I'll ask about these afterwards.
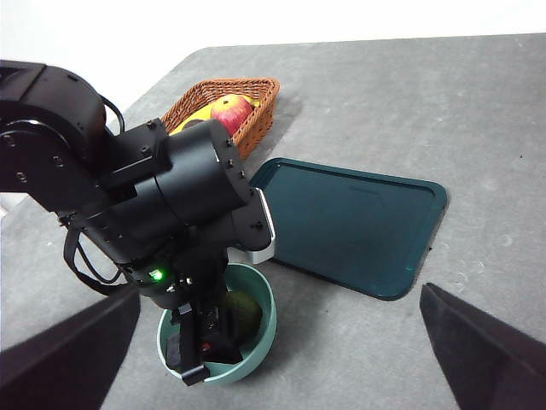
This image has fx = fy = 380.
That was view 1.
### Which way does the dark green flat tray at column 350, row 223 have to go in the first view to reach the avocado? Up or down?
down

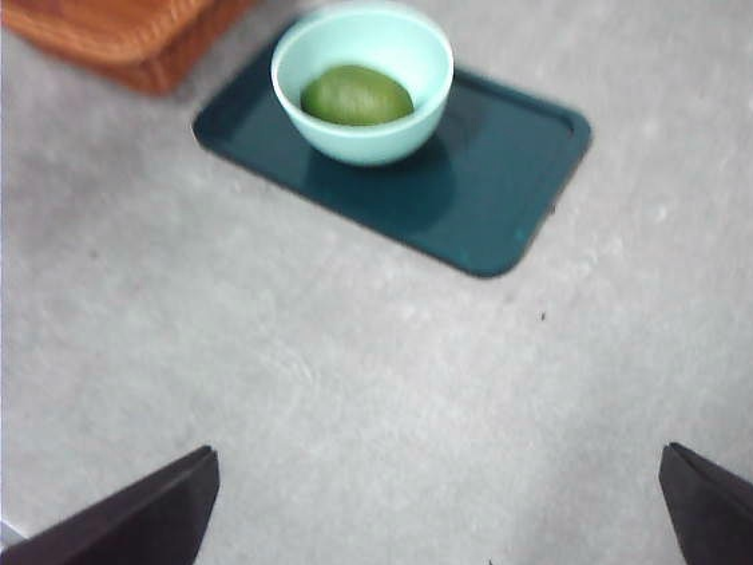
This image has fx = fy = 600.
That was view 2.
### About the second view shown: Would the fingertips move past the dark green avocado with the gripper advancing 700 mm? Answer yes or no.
yes

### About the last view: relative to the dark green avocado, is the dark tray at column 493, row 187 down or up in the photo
down

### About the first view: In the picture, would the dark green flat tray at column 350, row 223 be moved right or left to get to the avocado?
left

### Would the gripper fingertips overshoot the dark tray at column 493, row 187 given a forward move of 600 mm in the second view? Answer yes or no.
yes

